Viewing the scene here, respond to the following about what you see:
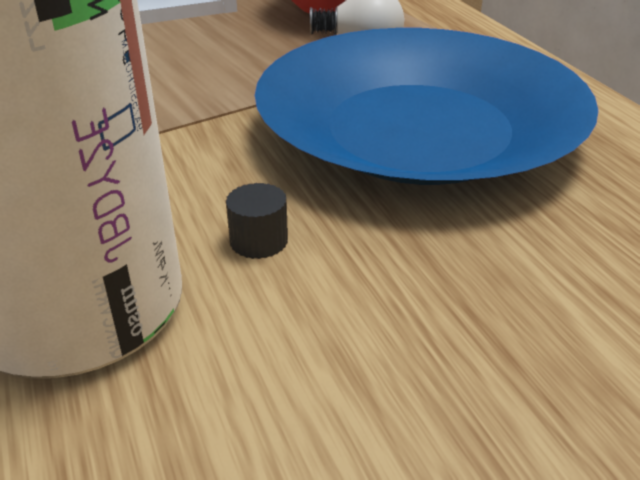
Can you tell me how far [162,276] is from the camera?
0.660 feet

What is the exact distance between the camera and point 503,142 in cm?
29.4

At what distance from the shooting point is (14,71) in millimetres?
143

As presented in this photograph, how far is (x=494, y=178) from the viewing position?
28.0 centimetres

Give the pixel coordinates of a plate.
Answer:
(426, 104)

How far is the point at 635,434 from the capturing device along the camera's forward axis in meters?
0.183

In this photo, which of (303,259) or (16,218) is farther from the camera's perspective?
(303,259)

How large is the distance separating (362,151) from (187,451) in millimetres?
150

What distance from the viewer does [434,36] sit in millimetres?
348

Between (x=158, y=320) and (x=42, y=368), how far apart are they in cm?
3.3

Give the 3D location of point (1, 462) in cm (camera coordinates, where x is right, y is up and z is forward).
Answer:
(-7.9, -5.5, 17.7)

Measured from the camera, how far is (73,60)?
0.490 feet

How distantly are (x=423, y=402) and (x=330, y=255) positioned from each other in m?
0.068

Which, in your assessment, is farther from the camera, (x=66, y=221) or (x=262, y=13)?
(x=262, y=13)

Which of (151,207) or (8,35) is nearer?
(8,35)

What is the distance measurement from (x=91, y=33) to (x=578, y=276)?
166mm

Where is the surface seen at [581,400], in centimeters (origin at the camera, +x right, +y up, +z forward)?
(7.0, -4.3, 19.2)

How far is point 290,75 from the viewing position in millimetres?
318
